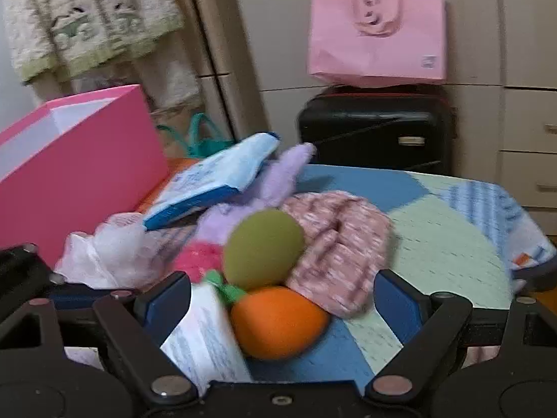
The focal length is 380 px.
> width of the orange ball at (278, 322)? Reply in plain English.
To fit around the orange ball at (278, 322), the fingers should spread 4.5 cm.
> How far do you reckon the patchwork-covered table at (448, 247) is from the black suitcase at (377, 131)? Reply in plain English.
Measured in 3D, the distance from the patchwork-covered table to the black suitcase is 57.8 cm.
> I want the one farther from the camera, the purple plush or the pink patterned cloth. Reply in plain English.
When the purple plush and the pink patterned cloth are compared by camera distance, the farther is the purple plush.
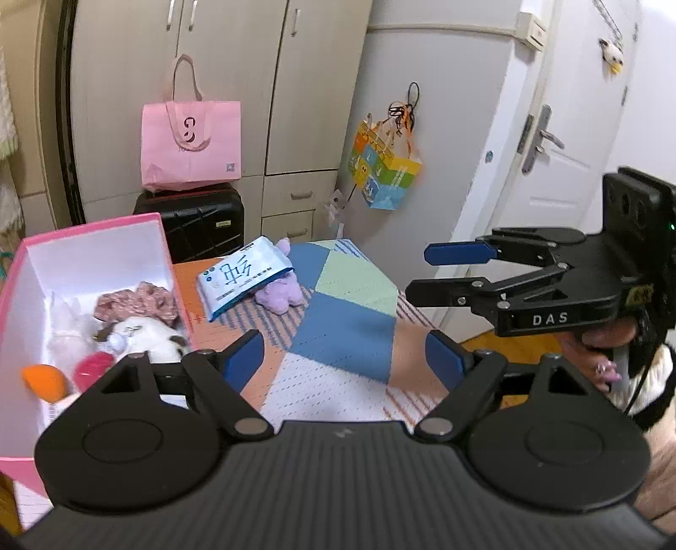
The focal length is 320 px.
> How far do you reckon the blue-and-white tissue pack at (243, 281) is from the purple plush toy at (280, 293)? Reply in plain English.
Measured in 3D, the distance from the blue-and-white tissue pack to the purple plush toy at (280, 293) is 5.1 cm.
> I want the one farther from the camera, the black suitcase or the patchwork cover. Reply in plain English.
When the black suitcase and the patchwork cover are compared by camera distance, the farther is the black suitcase.
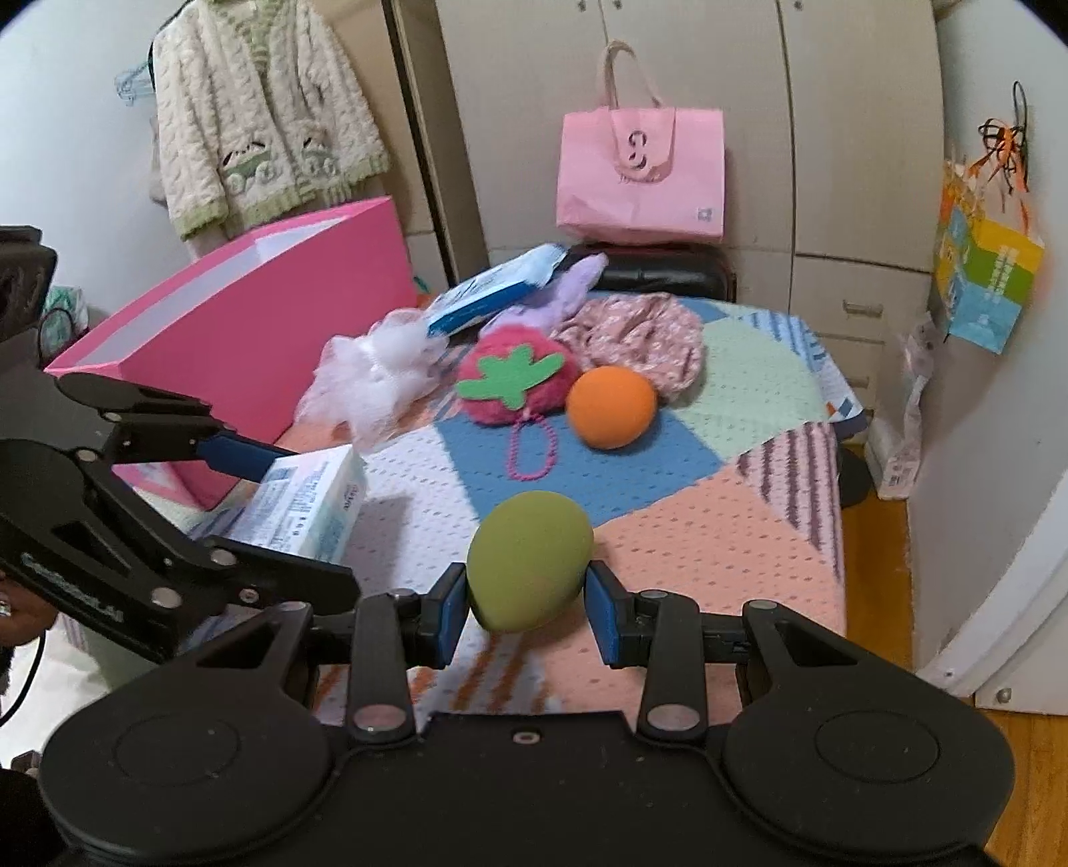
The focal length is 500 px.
> How far do you reckon the orange foam ball at (610, 407) is from the patchwork-covered bench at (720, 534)? Reply in plain English.
Measured in 3D, the distance from the orange foam ball to the patchwork-covered bench is 7.9 cm.
> I want the one farther from the camera, the green egg-shaped sponge or the patchwork-covered bench. Reply in plain English.
When the green egg-shaped sponge and the patchwork-covered bench are compared by camera distance, the farther is the patchwork-covered bench.
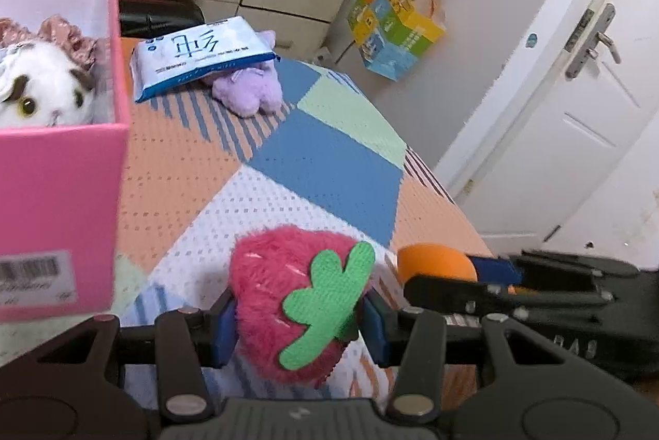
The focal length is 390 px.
> How far do you reckon the pink box at (7, 220) is from the fuzzy pink strawberry plush at (293, 291)? Reply in plain English.
Measured in 3D, the distance from the pink box to the fuzzy pink strawberry plush at (293, 291) is 9.8 cm.
> I want the one farther from the camera, the ball or the white door. Reply in plain English.
When the ball and the white door are compared by camera distance, the farther is the white door.
